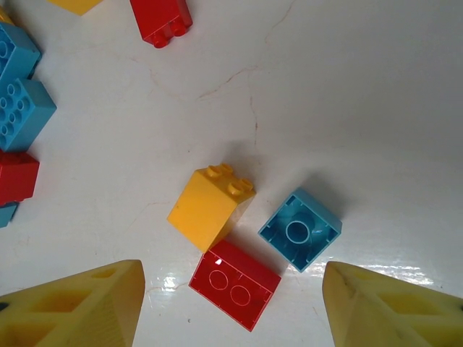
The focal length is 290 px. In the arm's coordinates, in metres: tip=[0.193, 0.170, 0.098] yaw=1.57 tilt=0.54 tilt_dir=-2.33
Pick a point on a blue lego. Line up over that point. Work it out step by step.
Blue lego: at (302, 228)
Where the gripper would land: (286, 219)
Error right in the image ≈ 0.009 m
Error up in the image ≈ -0.004 m
Image right, in the arm's axes = (cos(yaw), sin(yaw)) = (cos(1.57), sin(1.57)) = (0.001, 1.000)
Image up, in the arm's axes = (-sin(yaw), cos(yaw)) = (-1.000, 0.001)
Move = error right * image right + error up * image up = 0.009 * (0.001, 1.000) + (-0.004) * (-1.000, 0.001) = (0.004, 0.009) m
Target = tip + move = (0.193, 0.170) + (0.004, 0.009) = (0.197, 0.179) m
Length of the move = sqrt(0.004^2 + 0.009^2) = 0.010 m
Lined up already (within 0.02 m)? 0.010 < 0.02, so yes
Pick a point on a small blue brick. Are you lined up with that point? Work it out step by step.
Small blue brick: at (19, 54)
Where the gripper would land: (286, 219)
Error right in the image ≈ -0.218 m
Error up in the image ≈ 0.114 m
Image right, in the arm's axes = (cos(yaw), sin(yaw)) = (cos(1.57), sin(1.57)) = (0.001, 1.000)
Image up, in the arm's axes = (-sin(yaw), cos(yaw)) = (-1.000, 0.001)
Move = error right * image right + error up * image up = -0.218 * (0.001, 1.000) + 0.114 * (-1.000, 0.001) = (-0.114, -0.218) m
Target = tip + move = (0.193, 0.170) + (-0.114, -0.218) = (0.079, -0.048) m
Length of the move = sqrt((-0.114)^2 + (-0.218)^2) = 0.246 m
Lined up (within 0.02 m)? 0.246 >= 0.02, so no
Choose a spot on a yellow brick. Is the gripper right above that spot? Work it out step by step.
Yellow brick: at (214, 199)
Where the gripper would land: (286, 219)
Error right in the image ≈ -0.036 m
Error up in the image ≈ 0.012 m
Image right, in the arm's axes = (cos(yaw), sin(yaw)) = (cos(1.57), sin(1.57)) = (0.001, 1.000)
Image up, in the arm's axes = (-sin(yaw), cos(yaw)) = (-1.000, 0.001)
Move = error right * image right + error up * image up = -0.036 * (0.001, 1.000) + 0.012 * (-1.000, 0.001) = (-0.012, -0.036) m
Target = tip + move = (0.193, 0.170) + (-0.012, -0.036) = (0.181, 0.134) m
Length of the move = sqrt((-0.012)^2 + (-0.036)^2) = 0.038 m
Lined up (within 0.02 m)? 0.038 >= 0.02, so no
